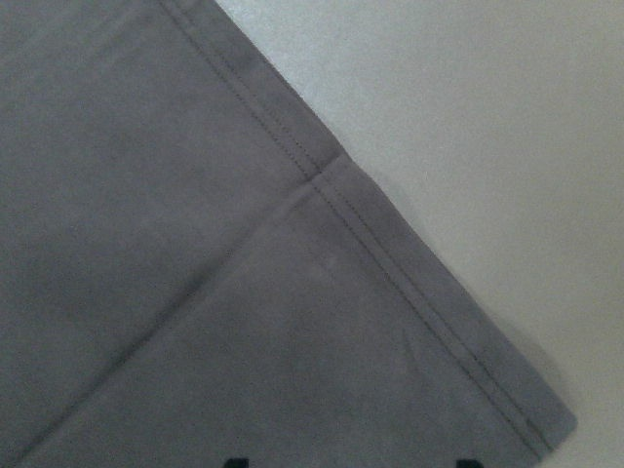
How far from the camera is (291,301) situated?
19.0 centimetres

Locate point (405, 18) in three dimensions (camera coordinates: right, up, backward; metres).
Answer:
(0.044, 0.103, -0.217)

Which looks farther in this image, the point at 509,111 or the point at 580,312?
the point at 509,111

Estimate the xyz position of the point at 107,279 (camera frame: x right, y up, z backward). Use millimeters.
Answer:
(-89, -20, -196)

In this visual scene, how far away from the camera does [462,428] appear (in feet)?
0.58

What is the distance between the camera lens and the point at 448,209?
0.642ft

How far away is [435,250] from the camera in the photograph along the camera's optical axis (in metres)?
0.19

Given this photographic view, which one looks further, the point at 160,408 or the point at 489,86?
the point at 489,86

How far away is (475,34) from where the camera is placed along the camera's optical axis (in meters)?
0.21

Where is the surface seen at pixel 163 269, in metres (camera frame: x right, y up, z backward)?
(-0.065, -0.016, -0.195)

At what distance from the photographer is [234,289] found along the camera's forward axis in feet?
0.63

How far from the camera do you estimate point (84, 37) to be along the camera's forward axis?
223 millimetres

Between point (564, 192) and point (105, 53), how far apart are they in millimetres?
223

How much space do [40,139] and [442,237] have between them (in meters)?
0.19

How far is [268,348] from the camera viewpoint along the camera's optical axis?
18.6 cm

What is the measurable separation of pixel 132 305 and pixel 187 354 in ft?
0.11

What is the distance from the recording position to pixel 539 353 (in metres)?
0.18

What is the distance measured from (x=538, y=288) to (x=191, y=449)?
0.15m

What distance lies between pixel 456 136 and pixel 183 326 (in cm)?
14.5

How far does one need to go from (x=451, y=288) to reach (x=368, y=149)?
71 millimetres
